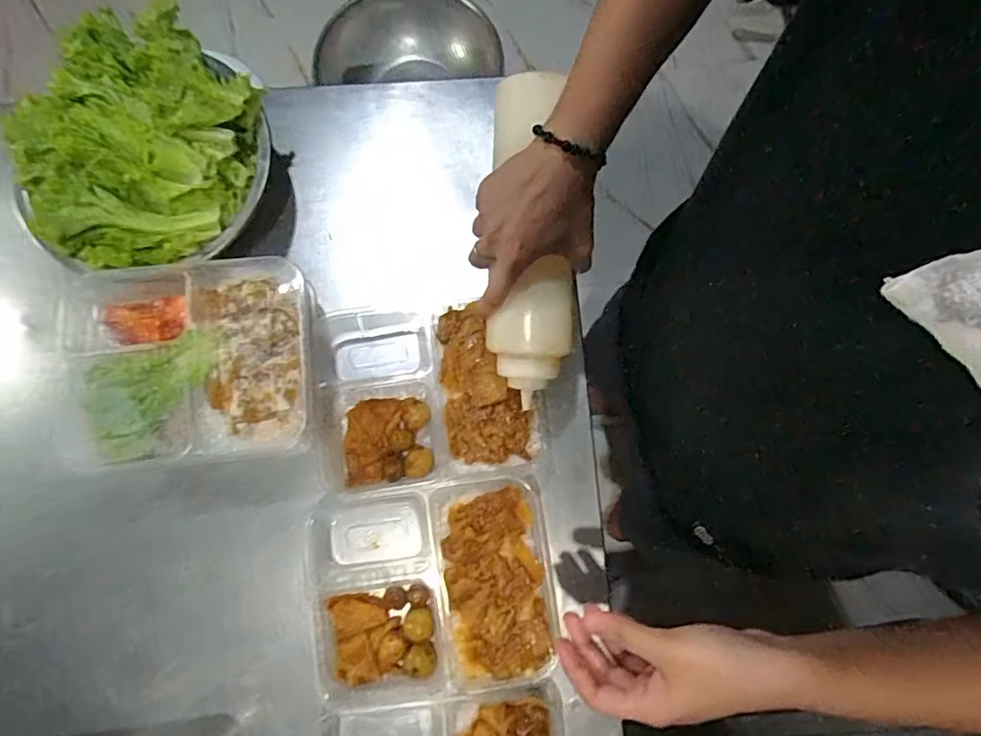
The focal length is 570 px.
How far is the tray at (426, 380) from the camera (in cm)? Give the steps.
Opposite edges: (321, 411), (531, 412)
Physical size ≈ 21.1 cm
Size in pixels = √((531 − 321)² + (412 − 411)²) = 210 px
Depth = focal length × physical size / size in pixels = 570 × 21.1 / 210 = 57.3 cm
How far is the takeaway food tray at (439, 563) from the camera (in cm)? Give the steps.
Opposite edges: (312, 594), (549, 594)
Physical size ≈ 21.9 cm
Size in pixels = 549 − 312 = 237 px
Depth = focal length × physical size / size in pixels = 570 × 21.9 / 237 = 52.7 cm
